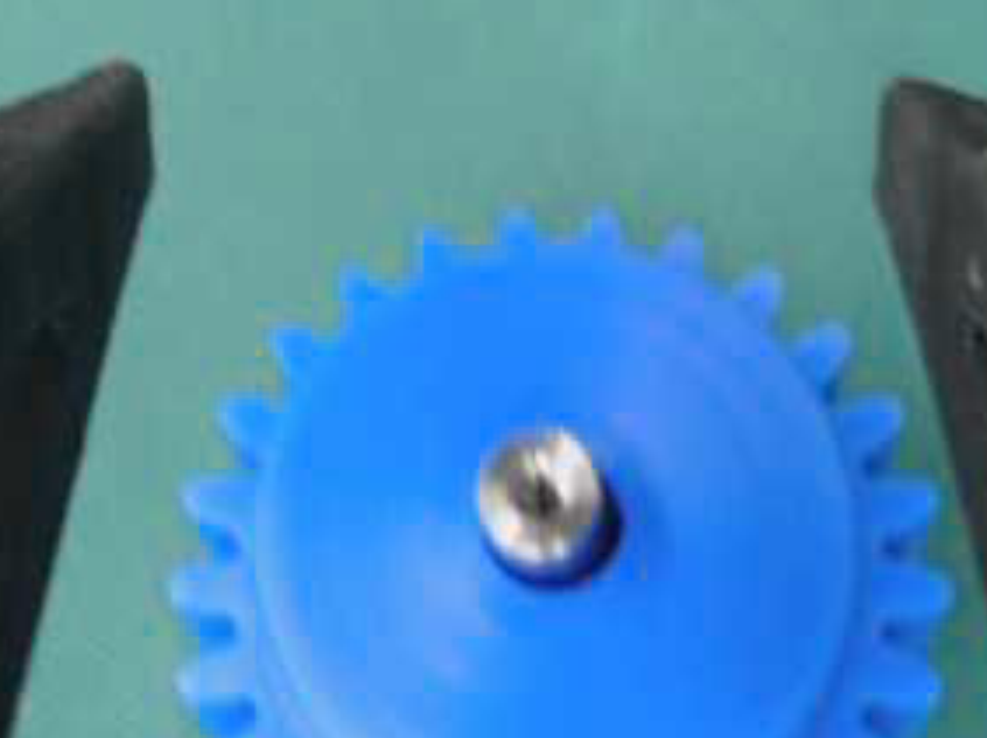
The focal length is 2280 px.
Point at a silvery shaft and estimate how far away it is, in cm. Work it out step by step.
Pixel: (544, 498)
Edge pixels: (509, 438), (580, 579)
Size in pixels = √((580 - 509)² + (579 - 438)²) = 158 px
True size ≈ 1.5 cm
Depth = focal length × true size / size in pixels = 2280 × 1.5 / 158 = 21.6 cm
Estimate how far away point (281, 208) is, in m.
0.287
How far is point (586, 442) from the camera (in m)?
0.225
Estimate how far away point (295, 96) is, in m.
0.295
